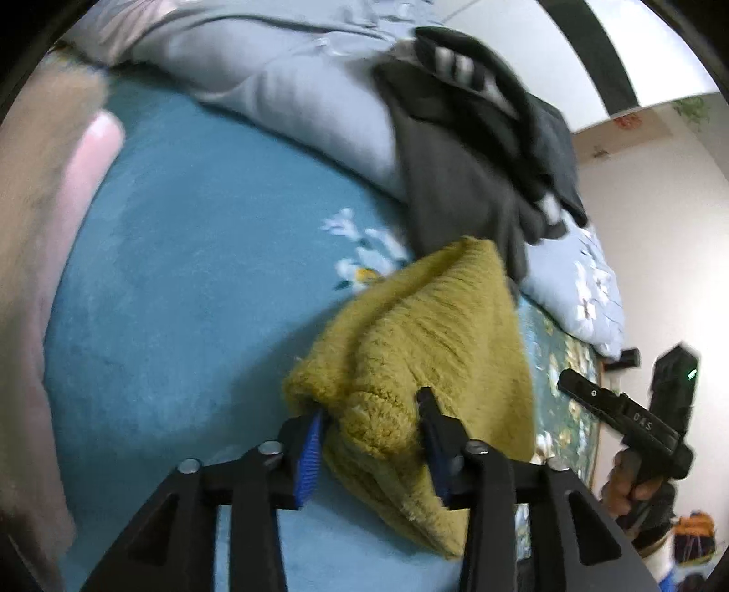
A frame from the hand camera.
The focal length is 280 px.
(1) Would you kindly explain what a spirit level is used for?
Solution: A spirit level is used to check whether a surface is perfectly horizontal or vertical.
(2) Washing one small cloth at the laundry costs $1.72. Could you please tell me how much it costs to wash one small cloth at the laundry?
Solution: It costs $1.72 to wash one small cloth.
(3) Is the blue floral bedspread located at (192, 255) less than 6 cm from the camera? Answer yes or no.
Solution: No
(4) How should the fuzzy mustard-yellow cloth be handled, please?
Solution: Hold it gently, without snagging the fibres
(5) depth of the spot at (346, 265)
(in cm)
Solution: ~21.9 cm
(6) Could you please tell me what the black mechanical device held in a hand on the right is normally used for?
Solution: Gripping and picking up objects
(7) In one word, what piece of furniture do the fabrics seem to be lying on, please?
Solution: Bed
